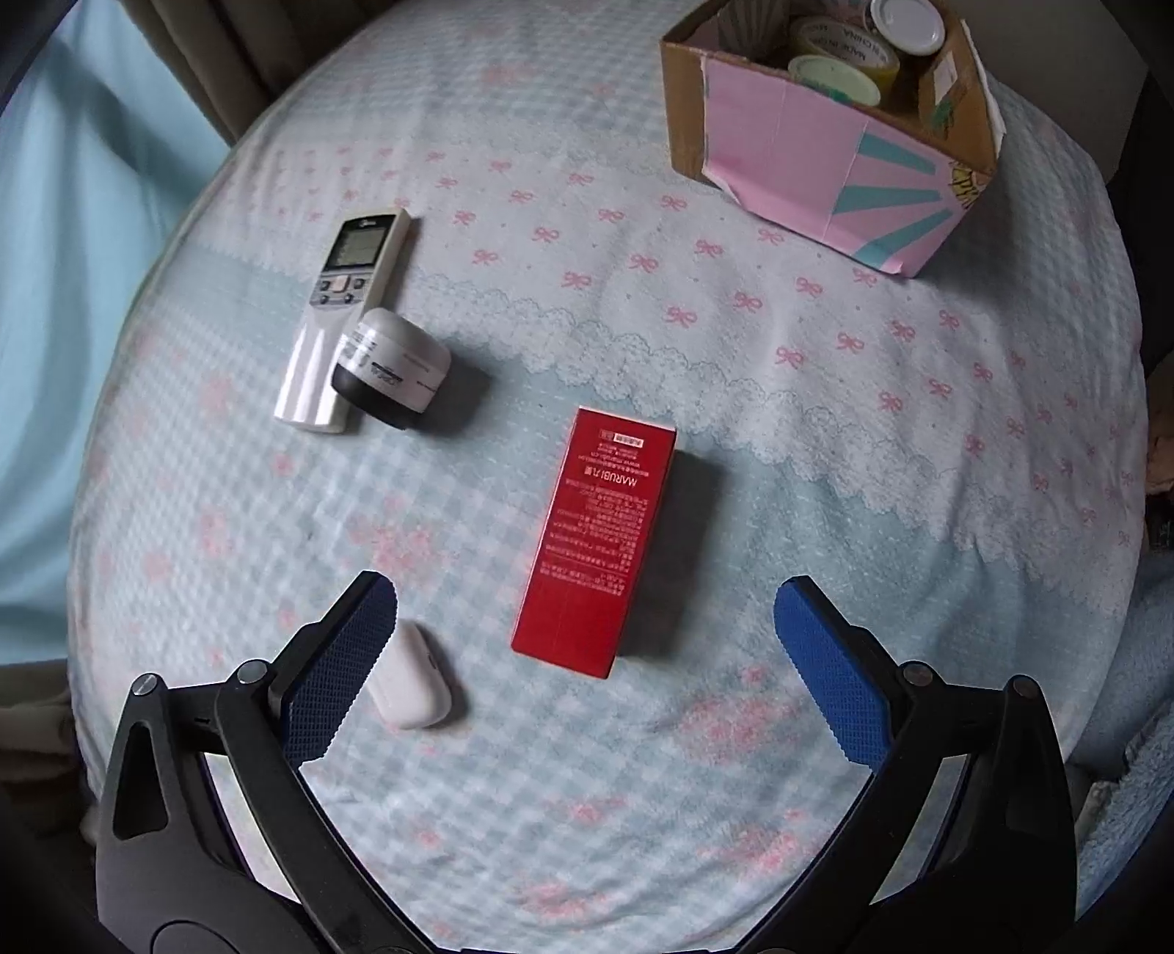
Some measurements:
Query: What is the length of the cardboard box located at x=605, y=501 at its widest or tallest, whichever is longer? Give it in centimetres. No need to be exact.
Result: 10 cm
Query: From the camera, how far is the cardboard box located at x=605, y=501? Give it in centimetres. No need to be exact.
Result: 18 cm
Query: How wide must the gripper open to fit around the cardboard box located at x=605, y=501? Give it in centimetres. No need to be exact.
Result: 4 cm
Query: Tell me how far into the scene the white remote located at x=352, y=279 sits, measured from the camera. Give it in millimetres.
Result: 244 mm
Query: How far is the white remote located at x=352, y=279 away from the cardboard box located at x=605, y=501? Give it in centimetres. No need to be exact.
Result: 21 cm
